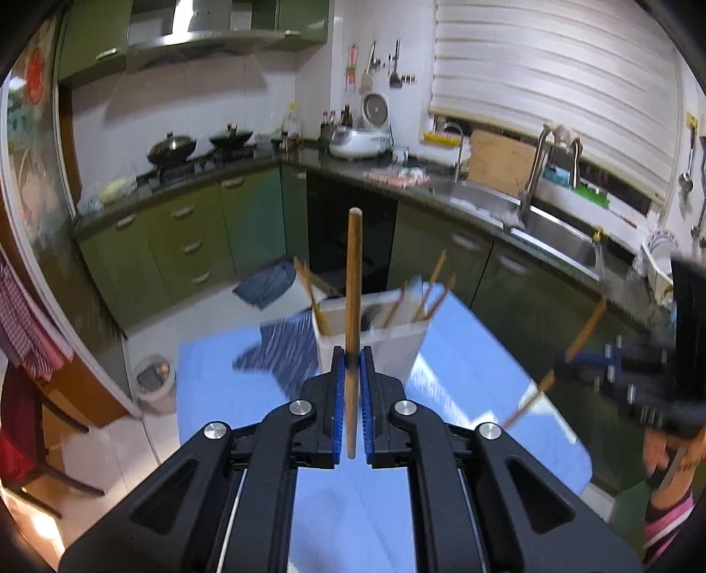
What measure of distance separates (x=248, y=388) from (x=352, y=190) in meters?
0.98

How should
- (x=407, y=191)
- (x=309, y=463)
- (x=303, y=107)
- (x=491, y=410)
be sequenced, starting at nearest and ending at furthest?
(x=309, y=463) → (x=491, y=410) → (x=407, y=191) → (x=303, y=107)

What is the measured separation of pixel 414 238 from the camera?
102.8cm

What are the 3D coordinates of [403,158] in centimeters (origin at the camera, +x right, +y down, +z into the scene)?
(29.9, -73.5, 139.4)

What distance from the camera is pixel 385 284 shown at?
1275mm

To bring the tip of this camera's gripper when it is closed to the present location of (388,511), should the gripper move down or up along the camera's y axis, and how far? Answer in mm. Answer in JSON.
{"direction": "down", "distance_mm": 259}

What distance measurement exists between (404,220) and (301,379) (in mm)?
779

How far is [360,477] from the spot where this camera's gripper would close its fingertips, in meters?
0.28

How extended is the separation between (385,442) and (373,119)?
1.75 metres

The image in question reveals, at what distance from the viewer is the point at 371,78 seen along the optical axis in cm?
135.6

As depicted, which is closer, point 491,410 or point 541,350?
point 491,410

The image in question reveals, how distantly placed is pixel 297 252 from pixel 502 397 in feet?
5.25

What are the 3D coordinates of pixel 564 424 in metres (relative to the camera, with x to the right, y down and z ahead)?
(0.397, 0.253, 0.339)

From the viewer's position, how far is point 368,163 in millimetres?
1324

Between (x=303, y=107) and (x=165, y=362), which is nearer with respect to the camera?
(x=165, y=362)

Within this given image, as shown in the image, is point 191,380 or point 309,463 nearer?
point 309,463

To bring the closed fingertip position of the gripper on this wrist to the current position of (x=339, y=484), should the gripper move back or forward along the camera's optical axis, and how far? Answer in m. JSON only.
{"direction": "forward", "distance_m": 0.167}

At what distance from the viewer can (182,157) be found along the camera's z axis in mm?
1216

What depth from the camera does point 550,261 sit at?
0.65 metres

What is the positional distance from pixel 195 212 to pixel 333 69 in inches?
52.42

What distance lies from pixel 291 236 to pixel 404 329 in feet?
5.14

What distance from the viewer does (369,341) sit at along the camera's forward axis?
1.023 feet

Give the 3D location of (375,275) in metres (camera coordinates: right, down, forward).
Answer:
(0.117, -0.063, 1.309)

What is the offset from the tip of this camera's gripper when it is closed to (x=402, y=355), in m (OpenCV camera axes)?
(0.070, 0.055, 0.226)

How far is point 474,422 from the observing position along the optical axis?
369mm

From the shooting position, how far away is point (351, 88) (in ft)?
4.92

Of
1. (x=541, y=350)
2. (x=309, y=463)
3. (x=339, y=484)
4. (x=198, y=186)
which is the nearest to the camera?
(x=309, y=463)
